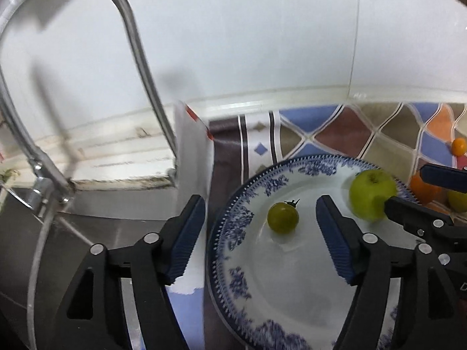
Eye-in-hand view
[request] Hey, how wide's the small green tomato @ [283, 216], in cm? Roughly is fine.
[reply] 3
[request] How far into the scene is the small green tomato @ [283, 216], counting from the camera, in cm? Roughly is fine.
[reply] 17
